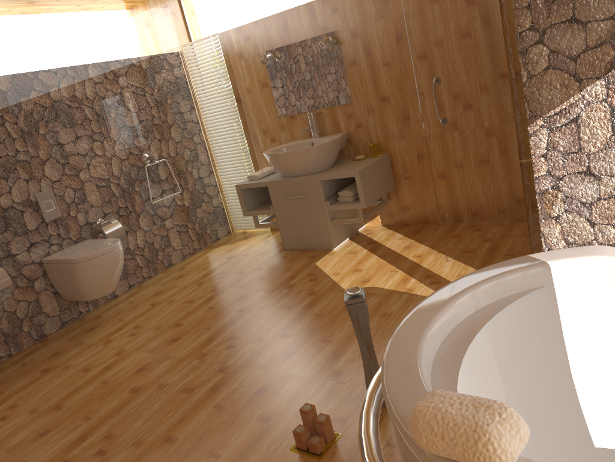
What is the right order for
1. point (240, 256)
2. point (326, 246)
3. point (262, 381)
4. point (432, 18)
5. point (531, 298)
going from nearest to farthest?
point (531, 298), point (262, 381), point (432, 18), point (326, 246), point (240, 256)

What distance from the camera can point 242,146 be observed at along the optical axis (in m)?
4.75

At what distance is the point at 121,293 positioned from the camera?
4108 mm

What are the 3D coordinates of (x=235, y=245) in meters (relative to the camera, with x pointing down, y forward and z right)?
(0.13, 4.72, -0.64)

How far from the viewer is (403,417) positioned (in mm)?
873

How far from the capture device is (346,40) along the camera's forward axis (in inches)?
151

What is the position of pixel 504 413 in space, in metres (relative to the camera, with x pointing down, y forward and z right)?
(0.25, 0.72, 0.27)

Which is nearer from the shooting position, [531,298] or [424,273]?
[531,298]

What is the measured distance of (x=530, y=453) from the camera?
51.3 inches

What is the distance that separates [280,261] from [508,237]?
5.31 ft

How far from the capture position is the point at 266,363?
2.57 meters

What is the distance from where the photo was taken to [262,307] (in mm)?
3247

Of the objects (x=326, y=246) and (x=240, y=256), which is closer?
(x=326, y=246)

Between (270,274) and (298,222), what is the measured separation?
0.49m

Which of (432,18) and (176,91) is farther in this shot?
(176,91)

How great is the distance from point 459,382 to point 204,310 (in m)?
2.44

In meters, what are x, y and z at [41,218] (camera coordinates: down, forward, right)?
(-0.09, 3.62, -1.81)

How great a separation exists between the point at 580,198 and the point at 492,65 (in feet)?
3.67

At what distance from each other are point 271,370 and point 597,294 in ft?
5.17

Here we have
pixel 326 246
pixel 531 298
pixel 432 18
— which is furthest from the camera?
pixel 326 246

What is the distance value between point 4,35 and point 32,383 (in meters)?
2.22

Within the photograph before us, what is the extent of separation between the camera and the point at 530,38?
2092 mm

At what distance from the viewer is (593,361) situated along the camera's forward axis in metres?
1.32
